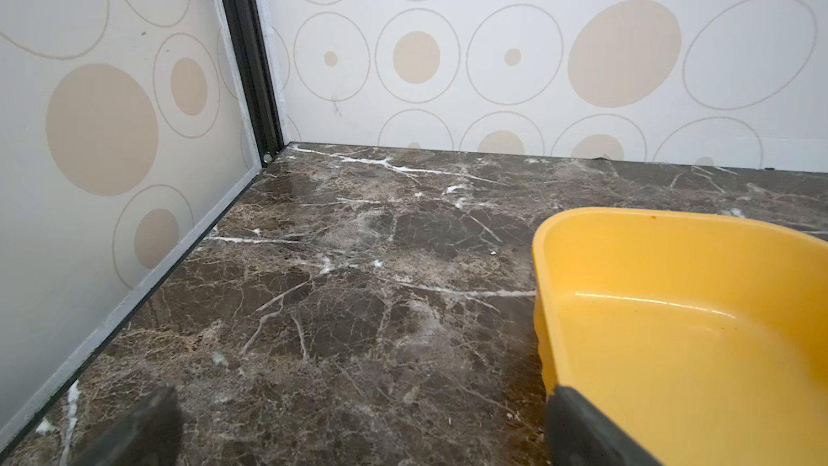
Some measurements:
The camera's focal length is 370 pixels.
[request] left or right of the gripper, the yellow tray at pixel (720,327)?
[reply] right
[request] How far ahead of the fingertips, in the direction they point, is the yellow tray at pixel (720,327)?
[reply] 10.7 cm
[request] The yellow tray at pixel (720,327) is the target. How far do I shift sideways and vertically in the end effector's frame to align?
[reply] 22.3 cm to the right and 8.3 cm down
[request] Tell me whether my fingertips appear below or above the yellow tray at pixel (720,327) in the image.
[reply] below
